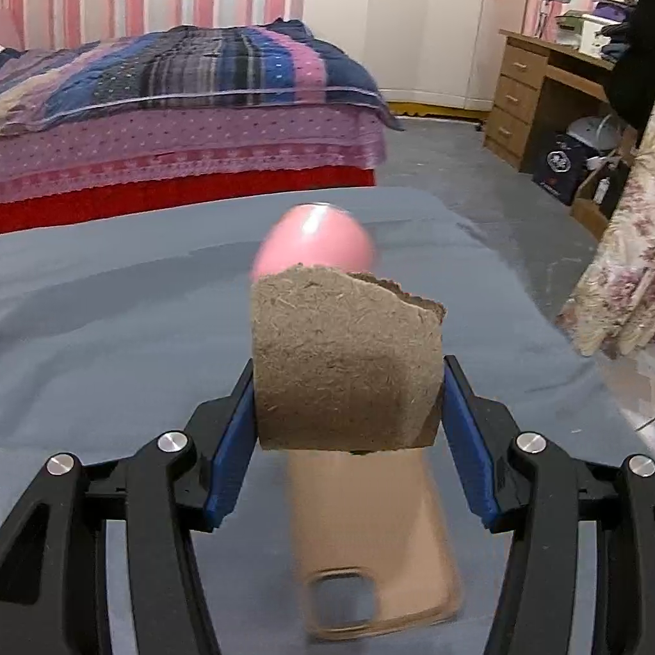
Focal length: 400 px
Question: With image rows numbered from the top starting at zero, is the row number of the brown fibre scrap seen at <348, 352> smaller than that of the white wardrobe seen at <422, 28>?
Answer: no

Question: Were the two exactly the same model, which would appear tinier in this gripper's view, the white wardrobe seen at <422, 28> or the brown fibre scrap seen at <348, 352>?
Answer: the white wardrobe

